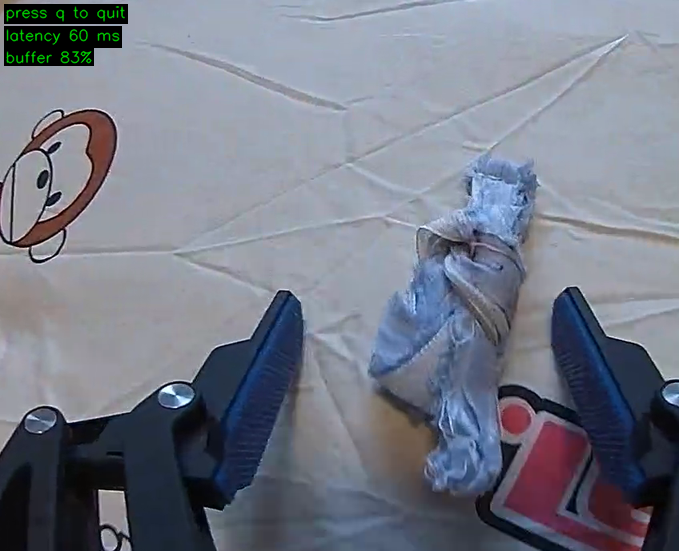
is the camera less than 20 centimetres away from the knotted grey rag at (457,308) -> Yes.
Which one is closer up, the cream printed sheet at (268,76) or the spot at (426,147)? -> The spot at (426,147).
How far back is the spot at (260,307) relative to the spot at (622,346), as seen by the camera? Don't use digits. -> Five centimetres.
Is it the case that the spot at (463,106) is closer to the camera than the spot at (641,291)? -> No.
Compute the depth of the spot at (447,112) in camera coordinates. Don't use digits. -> Sixteen centimetres.
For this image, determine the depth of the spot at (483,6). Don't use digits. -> Nineteen centimetres.
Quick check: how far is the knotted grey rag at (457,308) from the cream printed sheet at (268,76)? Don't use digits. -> Fourteen centimetres.
